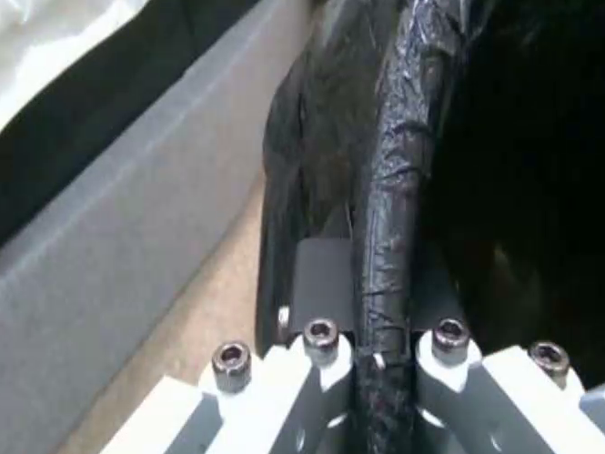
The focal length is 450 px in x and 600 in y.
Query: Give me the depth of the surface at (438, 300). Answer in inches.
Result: The surface at (438, 300) sits about 4.1in away.
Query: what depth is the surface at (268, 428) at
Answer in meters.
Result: 0.076m.
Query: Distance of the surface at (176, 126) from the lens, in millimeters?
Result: Its depth is about 522mm.
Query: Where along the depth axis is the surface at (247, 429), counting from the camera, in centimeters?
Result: Maybe 7.6cm.
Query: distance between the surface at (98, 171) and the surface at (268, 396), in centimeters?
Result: My estimate is 42.1cm.
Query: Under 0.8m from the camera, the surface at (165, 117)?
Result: Yes.
